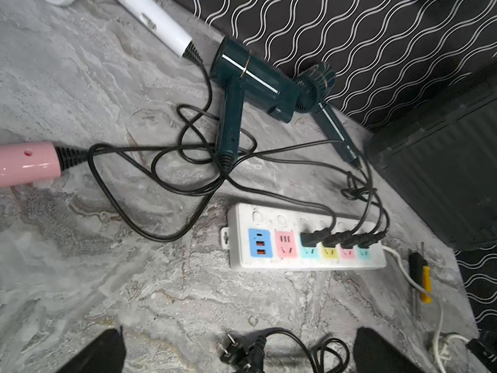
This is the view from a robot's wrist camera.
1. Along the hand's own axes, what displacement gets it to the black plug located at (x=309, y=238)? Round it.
Right by 0.10 m, down by 0.11 m, forward by 0.22 m
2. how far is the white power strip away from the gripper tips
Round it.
0.22 m
